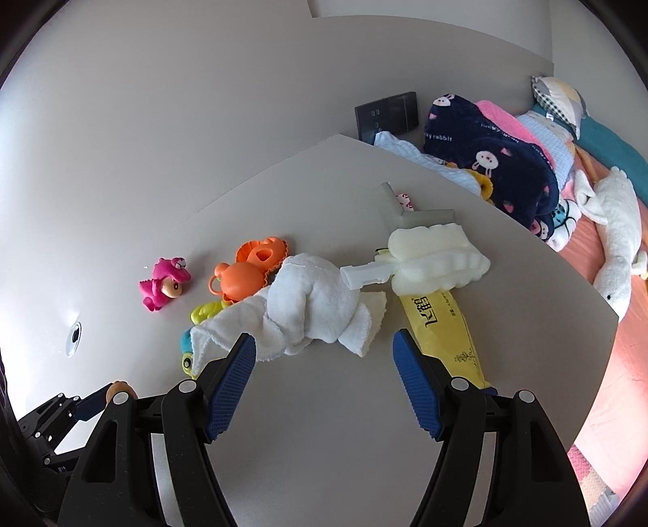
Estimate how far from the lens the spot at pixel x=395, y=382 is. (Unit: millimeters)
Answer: Roughly 154 mm
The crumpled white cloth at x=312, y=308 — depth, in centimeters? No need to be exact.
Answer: Roughly 15 cm
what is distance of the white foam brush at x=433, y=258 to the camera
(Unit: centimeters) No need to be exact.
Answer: Roughly 15 cm
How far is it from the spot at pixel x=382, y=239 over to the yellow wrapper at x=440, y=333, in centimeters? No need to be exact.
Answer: Roughly 11 cm
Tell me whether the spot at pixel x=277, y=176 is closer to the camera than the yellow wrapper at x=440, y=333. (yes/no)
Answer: No
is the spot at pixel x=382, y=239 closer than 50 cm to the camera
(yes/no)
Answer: Yes
